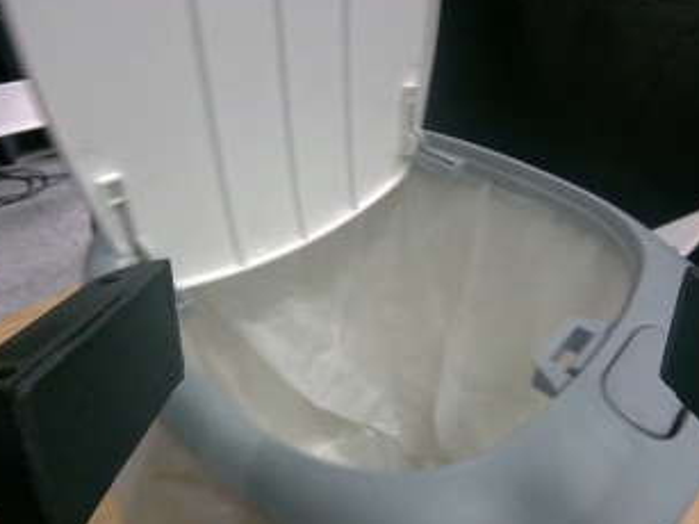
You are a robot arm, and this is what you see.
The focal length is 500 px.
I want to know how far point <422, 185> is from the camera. 26 cm
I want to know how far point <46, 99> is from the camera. 13 cm
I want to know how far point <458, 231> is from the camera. 26 cm
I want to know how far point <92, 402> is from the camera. 7 cm
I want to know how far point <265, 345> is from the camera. 26 cm
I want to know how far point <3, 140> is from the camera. 188 cm
